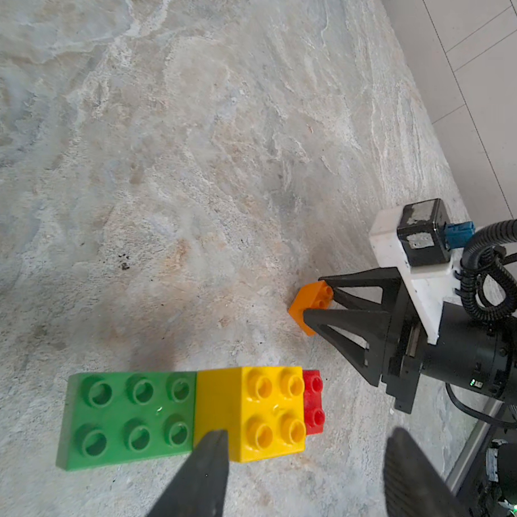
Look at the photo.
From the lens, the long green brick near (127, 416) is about 14.6 cm away.
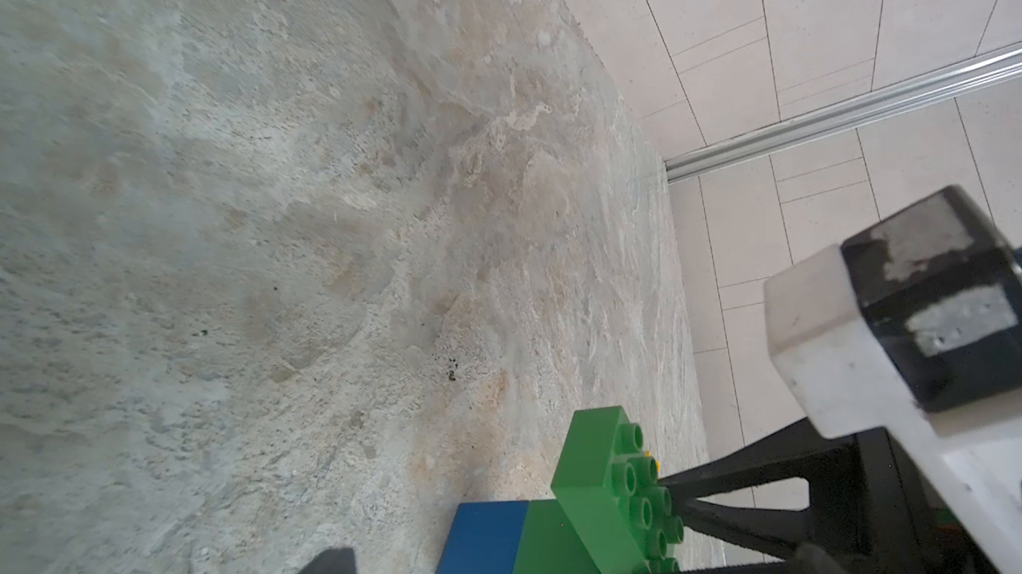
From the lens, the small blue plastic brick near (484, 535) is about 20.5 cm away.
